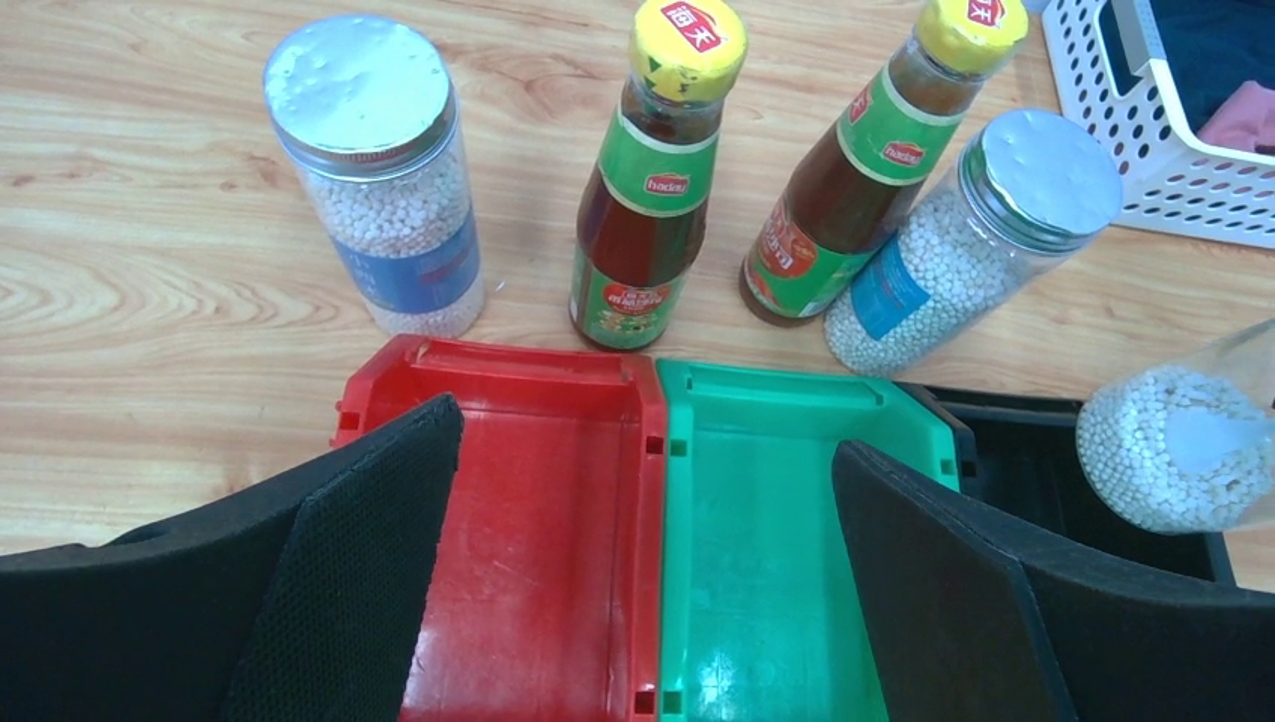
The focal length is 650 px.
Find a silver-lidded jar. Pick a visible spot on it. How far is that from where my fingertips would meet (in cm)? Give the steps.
Where the fingertips would meet: pixel (645, 448), depth ≈ 14.9 cm
Silver-lidded jar: pixel (1024, 199), depth ≈ 22.9 cm
Ahead = object depth - fingertip depth = 22.9 - 14.9 = 8.0 cm
Right of the fingertips ≈ 13.4 cm
Down from the fingertips ≈ -7.8 cm
Total distance = √(ahead² + right² + down²) = √(8.0² + 13.4² + (-7.8)²) = 17.4 cm
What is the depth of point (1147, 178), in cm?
38.3
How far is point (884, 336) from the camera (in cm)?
32.1
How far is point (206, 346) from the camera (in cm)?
31.3
